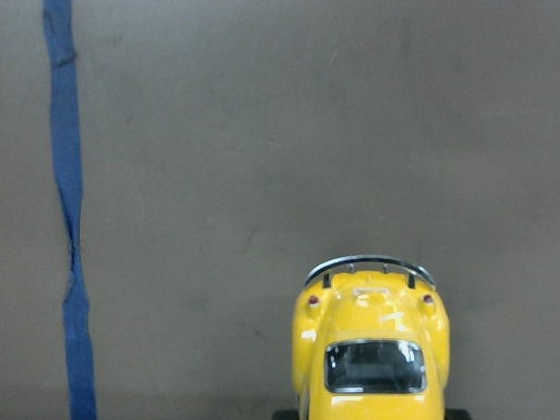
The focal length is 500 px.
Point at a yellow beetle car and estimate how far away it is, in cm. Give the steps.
Location: (370, 323)
Edge pixels: (294, 387), (443, 387)
Apparent span = 443 − 294 = 149 px
True span ≈ 4.2 cm
Distance = focal length × true span ÷ apparent span = 500 × 4.2 ÷ 149 = 14.1 cm
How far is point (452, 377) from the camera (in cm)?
19.2
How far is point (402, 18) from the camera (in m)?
0.17
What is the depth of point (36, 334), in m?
0.19
